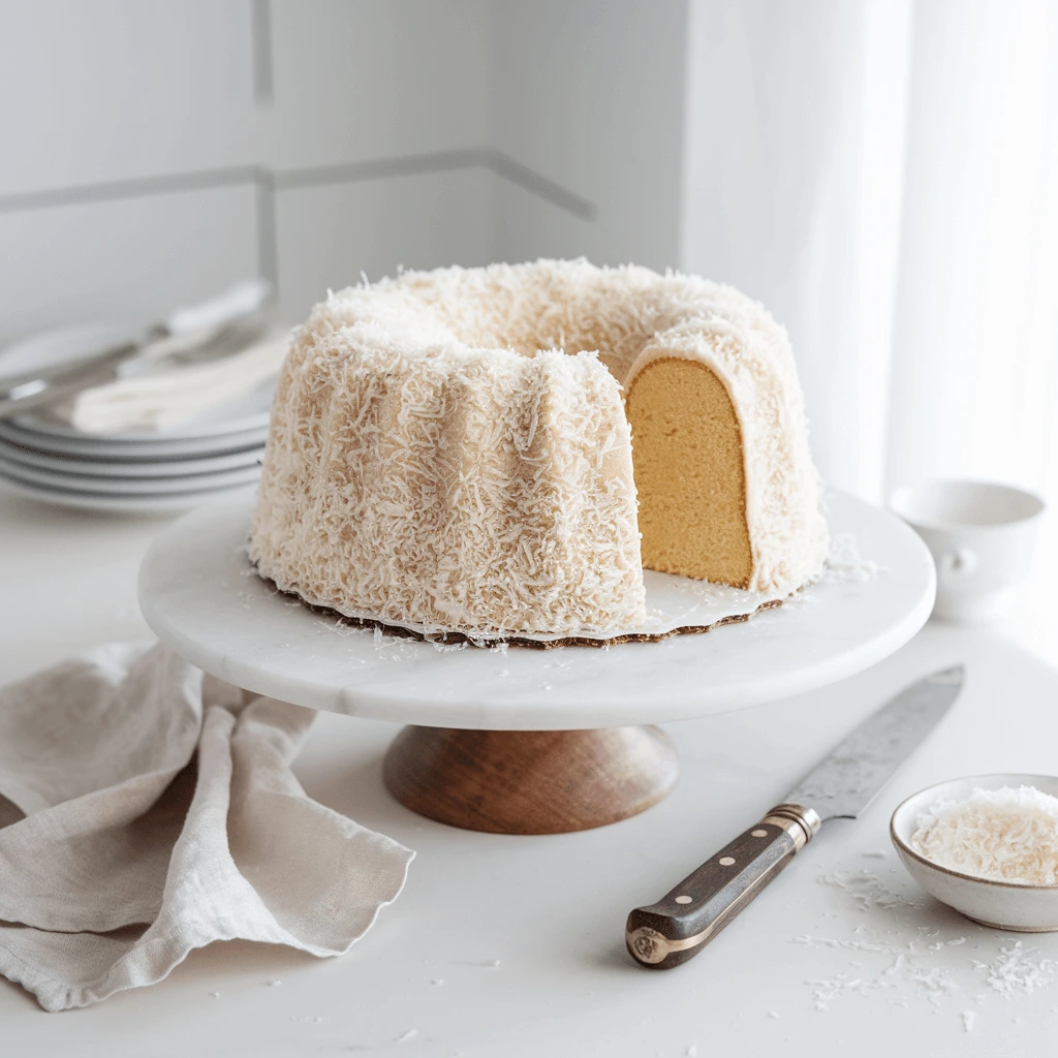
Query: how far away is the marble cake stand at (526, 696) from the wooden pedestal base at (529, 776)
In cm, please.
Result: The distance of the wooden pedestal base at (529, 776) from the marble cake stand at (526, 696) is about 11.1 cm.
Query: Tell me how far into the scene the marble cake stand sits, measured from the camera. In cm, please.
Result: The camera sees the marble cake stand at a depth of 79.6 cm.
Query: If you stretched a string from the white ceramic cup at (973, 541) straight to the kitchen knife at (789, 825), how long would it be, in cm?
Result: The actual distance between the white ceramic cup at (973, 541) and the kitchen knife at (789, 825) is close to 26.7 cm.
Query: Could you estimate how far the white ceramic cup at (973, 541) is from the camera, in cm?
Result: The picture puts the white ceramic cup at (973, 541) at a depth of 107.3 cm.
